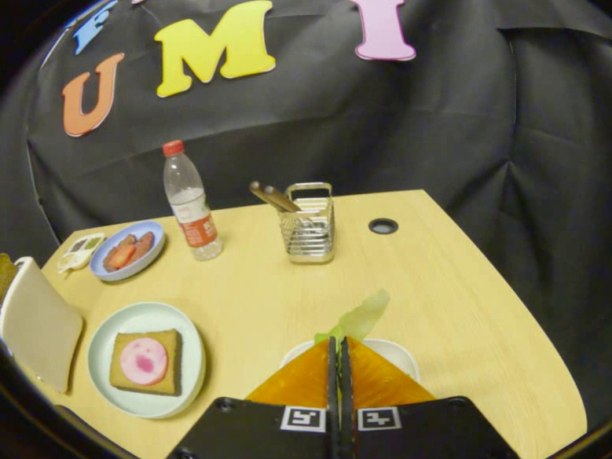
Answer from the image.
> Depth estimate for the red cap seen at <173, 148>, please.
0.331 metres
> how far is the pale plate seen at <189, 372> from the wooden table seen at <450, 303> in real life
0.338 metres
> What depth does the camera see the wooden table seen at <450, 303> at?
0.280 metres
